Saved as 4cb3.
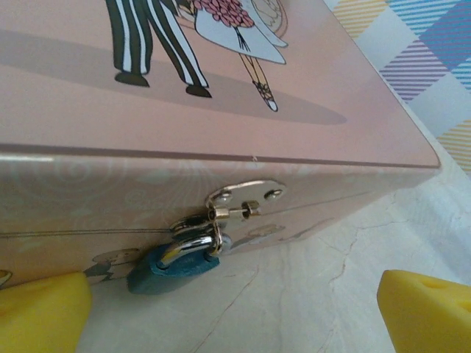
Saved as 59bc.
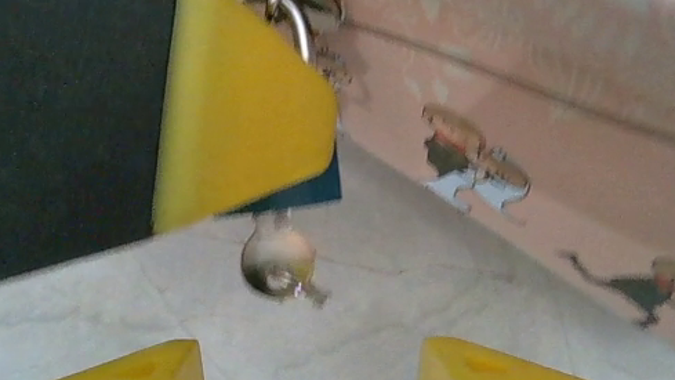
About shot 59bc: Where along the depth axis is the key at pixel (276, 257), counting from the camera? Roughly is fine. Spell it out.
ten centimetres

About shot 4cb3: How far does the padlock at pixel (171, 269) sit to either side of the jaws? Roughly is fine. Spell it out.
left by two centimetres

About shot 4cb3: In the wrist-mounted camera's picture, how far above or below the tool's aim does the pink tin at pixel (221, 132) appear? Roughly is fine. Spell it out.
up by five centimetres

